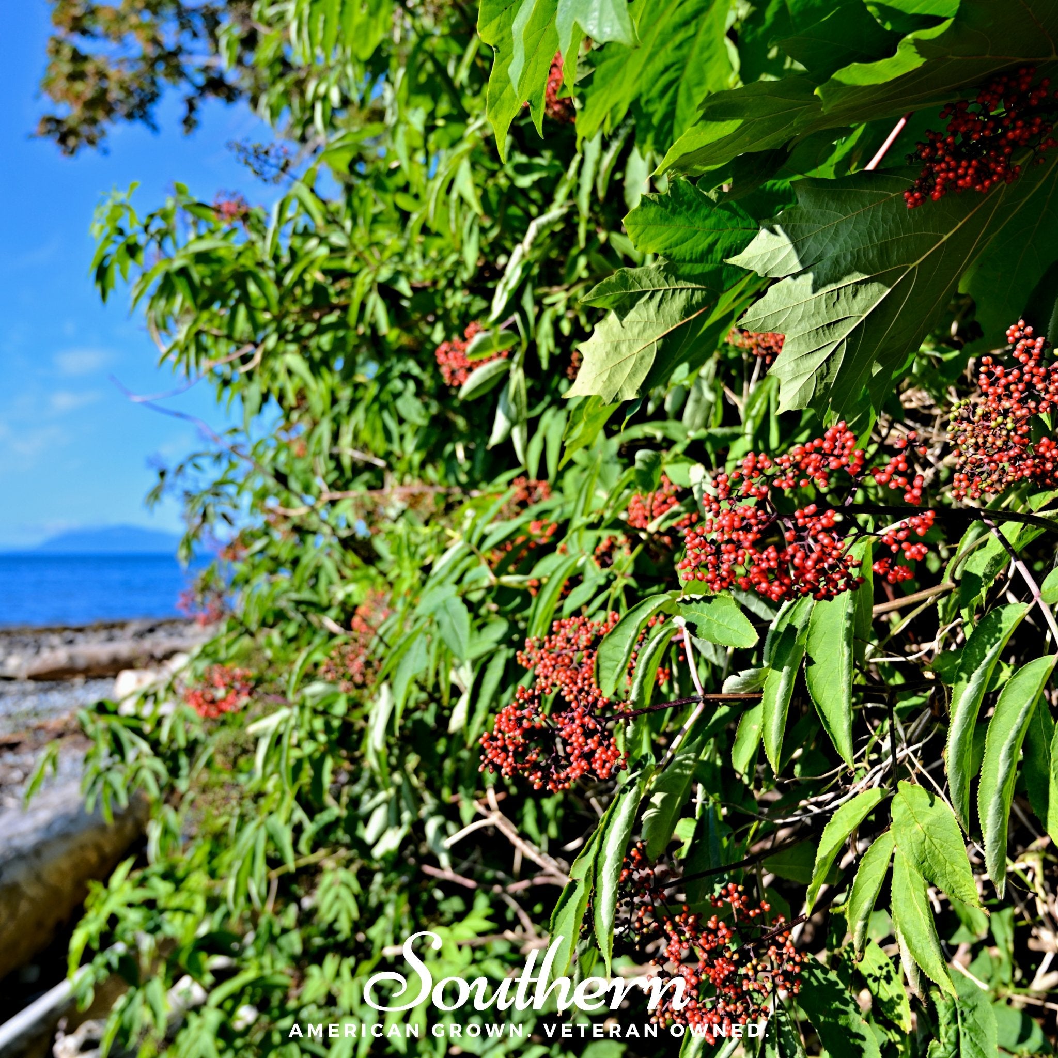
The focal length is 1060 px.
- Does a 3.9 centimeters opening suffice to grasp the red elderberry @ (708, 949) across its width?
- No.
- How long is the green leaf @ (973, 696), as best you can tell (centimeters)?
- It's 9.5 centimeters long.
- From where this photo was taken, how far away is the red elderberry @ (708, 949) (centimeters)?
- The camera is 51.3 centimeters from the red elderberry @ (708, 949).
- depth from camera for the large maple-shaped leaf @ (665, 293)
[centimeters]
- It's 49.0 centimeters away.
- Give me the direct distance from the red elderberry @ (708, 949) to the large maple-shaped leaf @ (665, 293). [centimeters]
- Around 31.4 centimeters.
